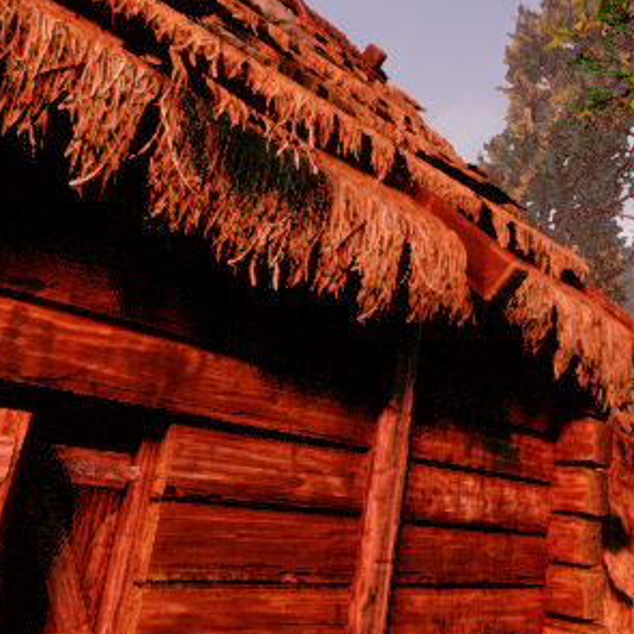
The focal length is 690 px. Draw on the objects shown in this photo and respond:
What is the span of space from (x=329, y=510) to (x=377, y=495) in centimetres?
29

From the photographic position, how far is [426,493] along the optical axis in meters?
4.21

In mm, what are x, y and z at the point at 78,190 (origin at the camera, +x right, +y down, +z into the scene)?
(-890, -484, 2841)

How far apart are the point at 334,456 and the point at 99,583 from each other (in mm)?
1293

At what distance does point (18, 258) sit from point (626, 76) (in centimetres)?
1093

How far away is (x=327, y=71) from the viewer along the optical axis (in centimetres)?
588

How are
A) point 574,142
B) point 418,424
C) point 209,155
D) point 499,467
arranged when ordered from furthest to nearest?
point 574,142 → point 499,467 → point 418,424 → point 209,155

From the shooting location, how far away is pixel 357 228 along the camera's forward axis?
352 centimetres

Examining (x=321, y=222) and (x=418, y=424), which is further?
(x=418, y=424)

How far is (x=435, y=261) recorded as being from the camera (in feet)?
12.5

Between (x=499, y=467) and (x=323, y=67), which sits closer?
(x=499, y=467)

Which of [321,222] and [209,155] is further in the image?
[321,222]

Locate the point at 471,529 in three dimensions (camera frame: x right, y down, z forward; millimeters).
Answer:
(1057, 1429, 4459)

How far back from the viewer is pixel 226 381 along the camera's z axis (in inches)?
136

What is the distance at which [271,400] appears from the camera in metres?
3.59

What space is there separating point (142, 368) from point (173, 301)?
13.8 inches

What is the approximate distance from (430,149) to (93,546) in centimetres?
405

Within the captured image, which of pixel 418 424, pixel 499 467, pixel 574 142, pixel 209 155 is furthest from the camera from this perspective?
pixel 574 142

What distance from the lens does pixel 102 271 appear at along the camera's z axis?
125 inches

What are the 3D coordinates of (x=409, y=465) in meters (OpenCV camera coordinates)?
(0.59, 0.91, 4.16)

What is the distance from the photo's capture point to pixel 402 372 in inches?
160

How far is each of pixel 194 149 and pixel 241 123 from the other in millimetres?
344

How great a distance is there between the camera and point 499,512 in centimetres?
462
